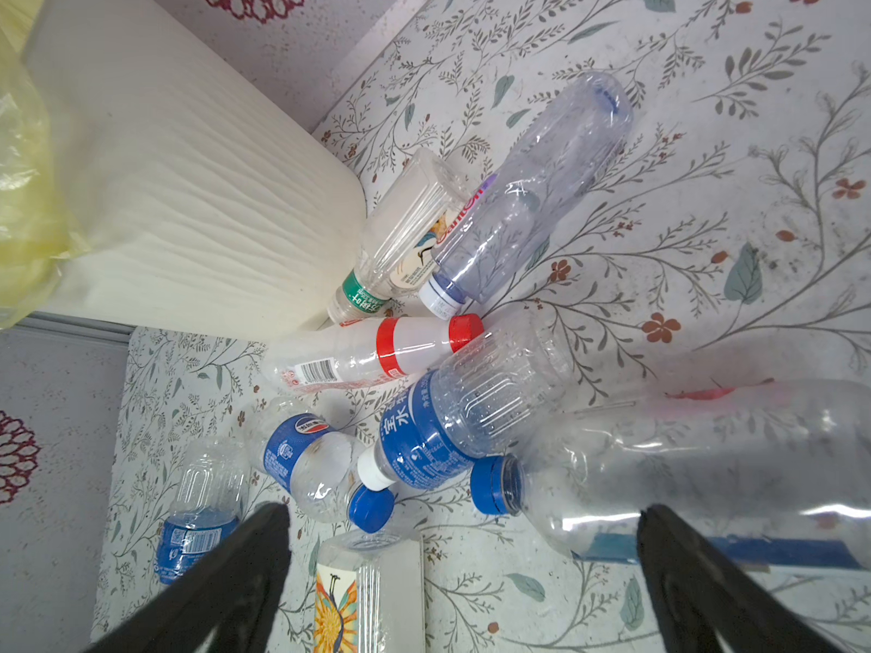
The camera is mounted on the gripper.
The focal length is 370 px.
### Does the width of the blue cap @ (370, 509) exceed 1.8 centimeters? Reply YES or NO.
YES

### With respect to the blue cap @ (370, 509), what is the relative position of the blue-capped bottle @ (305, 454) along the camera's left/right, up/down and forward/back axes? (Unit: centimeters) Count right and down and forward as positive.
-5.7, -2.8, +2.3

